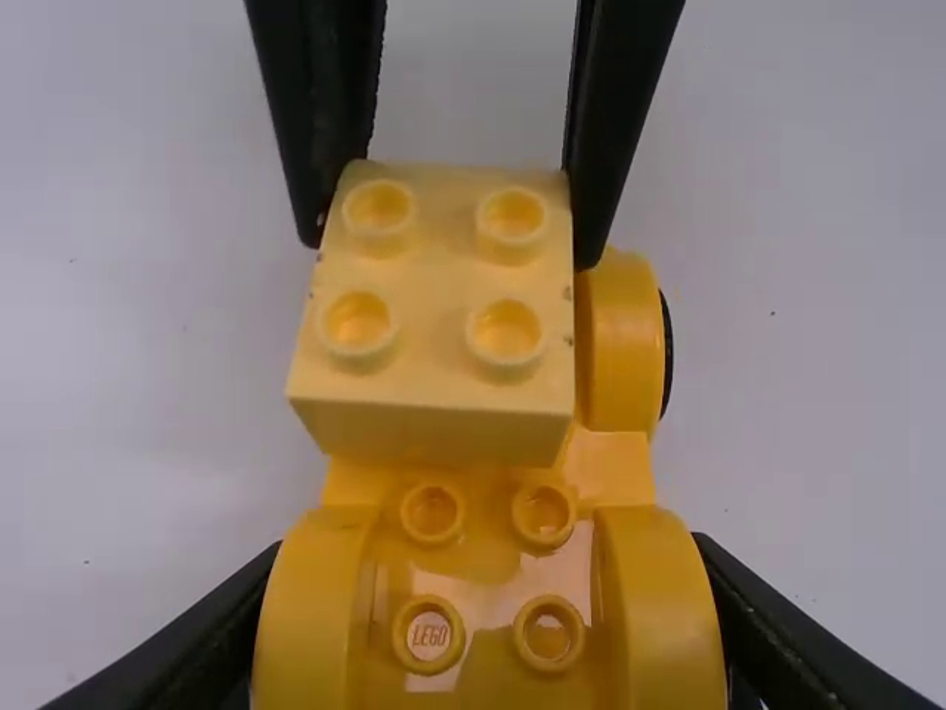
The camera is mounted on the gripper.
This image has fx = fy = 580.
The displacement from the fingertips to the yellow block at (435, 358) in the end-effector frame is 0.6 cm to the left, 4.3 cm up and 0.8 cm back.
